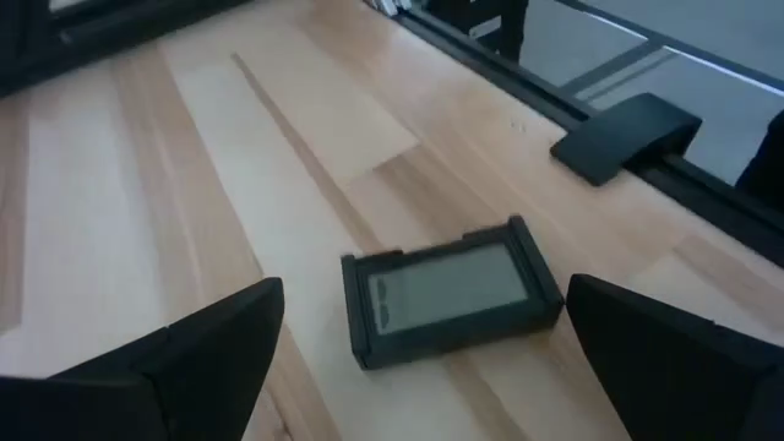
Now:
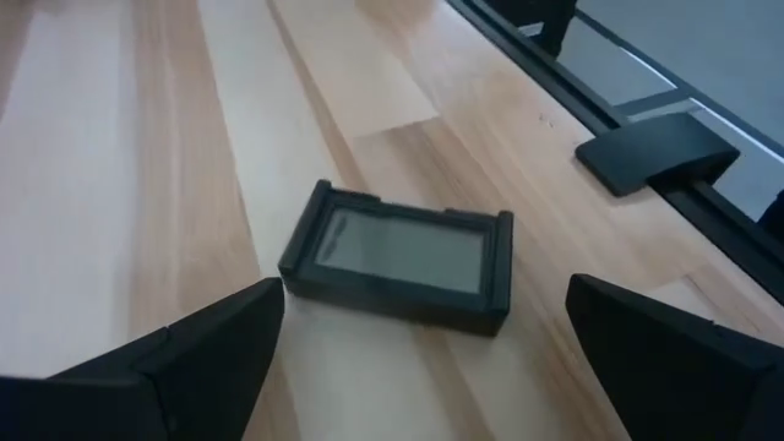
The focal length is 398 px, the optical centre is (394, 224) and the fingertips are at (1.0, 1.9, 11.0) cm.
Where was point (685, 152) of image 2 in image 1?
[652, 131]
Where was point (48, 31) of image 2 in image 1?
[46, 133]
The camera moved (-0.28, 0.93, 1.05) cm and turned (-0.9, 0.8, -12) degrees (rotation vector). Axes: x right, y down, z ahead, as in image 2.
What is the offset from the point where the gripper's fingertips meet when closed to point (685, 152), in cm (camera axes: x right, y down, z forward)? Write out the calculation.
Same point in image 1: (652, 131)
Lens distortion: small
Without the rotation = (652, 131) rotated by (0.9, -0.8, 12) degrees = (659, 180)
Shift in y = 180 - 152 = 28 px
Pixels from centre = 180 - 224 = -44 px
Depth = (focal length * move down - pixels from centre * move ahead) / shift = (398 * 0.93 - (-44) * 1.05) / 28 = (370.14 - (-46.2)) / 28 = 416.34 / 28 = 14.9 cm
Right of the camera = (x - centre x) * depth / focal length = (685 - 394) * 14.9 / 398 = 10.9 cm
Down from the camera = (y - centre y) * depth / focal length = (152 - 224) * 14.9 / 398 = -2.7 cm
From the fingertips = (right, down, depth) - fingertips = (10.9, -2.7, 14.9) - (1.0, 1.9, 11.0) = (9.9, -4.6, 3.9) cm
Would closing now pinch that exact spot? no
